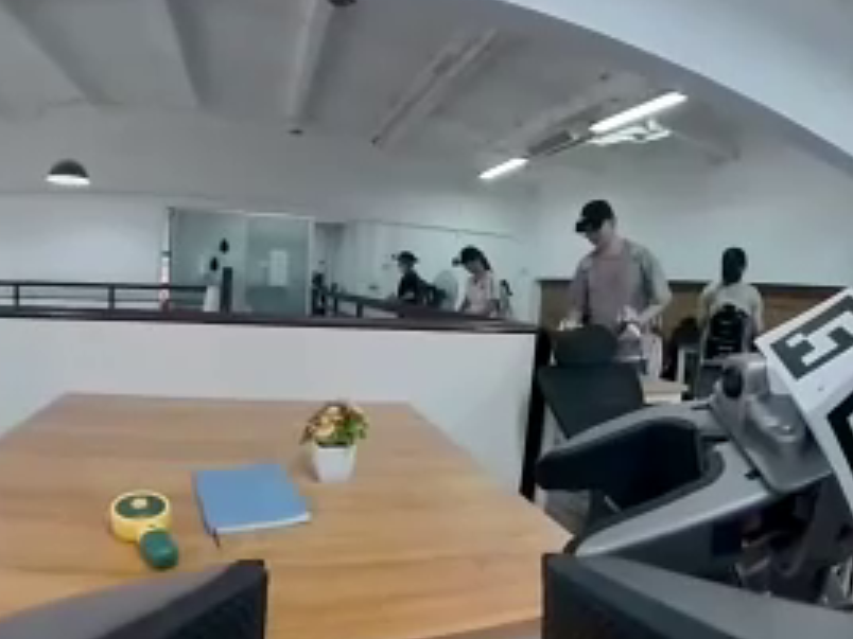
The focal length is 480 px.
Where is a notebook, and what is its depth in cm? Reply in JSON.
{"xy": [256, 497], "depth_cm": 72.3}
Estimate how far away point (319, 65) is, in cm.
492.0
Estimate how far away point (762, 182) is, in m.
4.083
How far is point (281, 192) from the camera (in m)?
6.319
